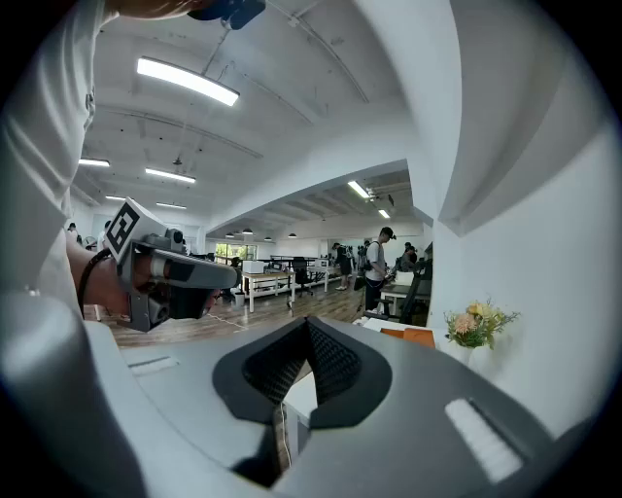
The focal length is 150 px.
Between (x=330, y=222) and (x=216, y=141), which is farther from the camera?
(x=330, y=222)

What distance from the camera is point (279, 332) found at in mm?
86

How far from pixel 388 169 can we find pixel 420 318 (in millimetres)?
2765

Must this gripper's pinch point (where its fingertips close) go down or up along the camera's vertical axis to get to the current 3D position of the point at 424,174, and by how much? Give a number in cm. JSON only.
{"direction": "up", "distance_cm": 66.9}

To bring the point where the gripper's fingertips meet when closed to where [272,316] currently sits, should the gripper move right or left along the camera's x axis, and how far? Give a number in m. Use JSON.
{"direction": "left", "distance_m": 0.701}

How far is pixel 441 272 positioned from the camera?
88.5cm

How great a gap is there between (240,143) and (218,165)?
1288mm

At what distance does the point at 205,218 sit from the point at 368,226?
6415mm

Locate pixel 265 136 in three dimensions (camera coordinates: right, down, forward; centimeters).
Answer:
(-88.9, -221.4, 248.4)

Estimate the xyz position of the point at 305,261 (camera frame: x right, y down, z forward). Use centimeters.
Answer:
(-14.0, 43.8, 450.4)

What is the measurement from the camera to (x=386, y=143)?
128.8cm

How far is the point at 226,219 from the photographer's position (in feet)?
13.325

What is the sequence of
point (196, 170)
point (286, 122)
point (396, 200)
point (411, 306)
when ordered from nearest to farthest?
point (411, 306) < point (286, 122) < point (196, 170) < point (396, 200)

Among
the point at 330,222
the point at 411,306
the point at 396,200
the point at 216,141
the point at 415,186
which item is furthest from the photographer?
the point at 330,222

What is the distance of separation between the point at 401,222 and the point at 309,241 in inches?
132.29

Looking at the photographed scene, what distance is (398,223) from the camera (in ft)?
15.507

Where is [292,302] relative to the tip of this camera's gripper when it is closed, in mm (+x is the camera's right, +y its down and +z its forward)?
(-433, 1284, 3324)

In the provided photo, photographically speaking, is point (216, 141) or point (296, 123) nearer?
point (296, 123)

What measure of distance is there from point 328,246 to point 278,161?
10.354 feet

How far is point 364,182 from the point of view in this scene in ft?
11.478

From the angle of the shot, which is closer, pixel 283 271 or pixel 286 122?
pixel 286 122

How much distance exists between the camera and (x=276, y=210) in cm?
494.0

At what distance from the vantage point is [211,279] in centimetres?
14.8

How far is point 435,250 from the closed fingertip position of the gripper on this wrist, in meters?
1.282

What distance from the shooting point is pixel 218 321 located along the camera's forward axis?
212.6cm

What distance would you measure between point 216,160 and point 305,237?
3.649 metres

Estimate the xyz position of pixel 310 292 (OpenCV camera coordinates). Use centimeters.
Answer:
(0.9, 132.4, 418.5)
